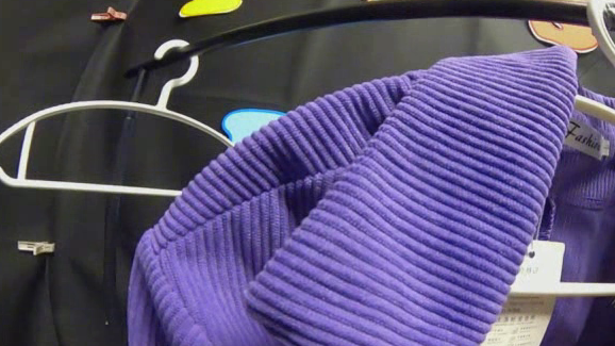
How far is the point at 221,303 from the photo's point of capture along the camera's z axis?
0.10 metres

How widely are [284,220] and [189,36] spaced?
886 millimetres

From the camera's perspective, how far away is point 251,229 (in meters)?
0.10

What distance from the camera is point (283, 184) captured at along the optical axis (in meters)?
0.11

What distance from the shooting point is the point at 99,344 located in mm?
695

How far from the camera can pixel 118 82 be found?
0.84m

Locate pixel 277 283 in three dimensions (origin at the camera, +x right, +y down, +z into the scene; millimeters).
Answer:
(-7, 27, 72)

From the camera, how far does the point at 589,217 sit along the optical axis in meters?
0.13

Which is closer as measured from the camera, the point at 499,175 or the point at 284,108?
the point at 499,175

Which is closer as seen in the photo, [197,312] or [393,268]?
[393,268]

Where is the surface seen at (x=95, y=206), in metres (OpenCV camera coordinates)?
(-0.570, 0.072, 0.778)

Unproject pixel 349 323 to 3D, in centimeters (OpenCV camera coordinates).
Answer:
(0.8, 3.6, 6.5)

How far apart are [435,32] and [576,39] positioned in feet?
1.18

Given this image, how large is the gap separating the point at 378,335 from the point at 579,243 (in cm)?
14.5

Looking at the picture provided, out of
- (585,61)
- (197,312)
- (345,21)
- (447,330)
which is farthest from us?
(585,61)

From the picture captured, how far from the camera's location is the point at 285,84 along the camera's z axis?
2.292 feet

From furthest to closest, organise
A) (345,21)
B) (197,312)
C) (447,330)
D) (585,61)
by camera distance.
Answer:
(585,61) → (345,21) → (197,312) → (447,330)

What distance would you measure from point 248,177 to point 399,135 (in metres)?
0.05

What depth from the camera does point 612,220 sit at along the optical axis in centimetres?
13.0

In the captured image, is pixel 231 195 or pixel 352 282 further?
pixel 231 195

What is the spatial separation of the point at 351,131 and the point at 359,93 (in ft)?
0.05

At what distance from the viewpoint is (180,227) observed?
0.11 metres

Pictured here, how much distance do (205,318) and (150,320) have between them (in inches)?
1.19
